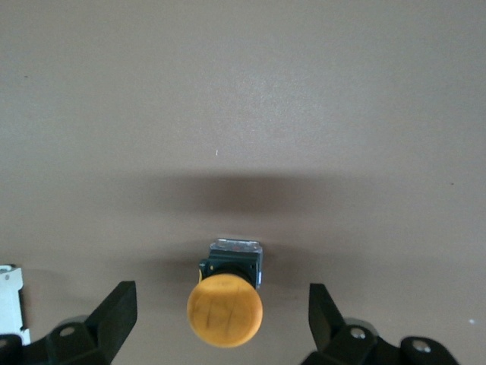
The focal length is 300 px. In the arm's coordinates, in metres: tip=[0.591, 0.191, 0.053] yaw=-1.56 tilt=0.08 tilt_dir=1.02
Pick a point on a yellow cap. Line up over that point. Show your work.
Yellow cap: pixel (225, 308)
Going straight down, the gripper lands at: (225, 290)
Offset right in the picture ≈ 0.002 m
Offset up in the picture ≈ 0.001 m
Picture right, in the arm's axes = (cos(yaw), sin(yaw)) = (cos(-1.56), sin(-1.56)) = (0.011, -1.000)
Picture up, in the arm's axes = (-sin(yaw), cos(yaw)) = (1.000, 0.011)
Move = offset right × picture right + offset up × picture up = 0.002 × (0.011, -1.000) + 0.001 × (1.000, 0.011) = (0.001, -0.002) m
Target = tip + move = (0.591, 0.191) + (0.001, -0.002) = (0.592, 0.189) m
Distance to move = √(0.001² + (-0.002)²) = 0.002 m
Lined up before the move (within 0.02 m)? 0.002 < 0.02, so yes
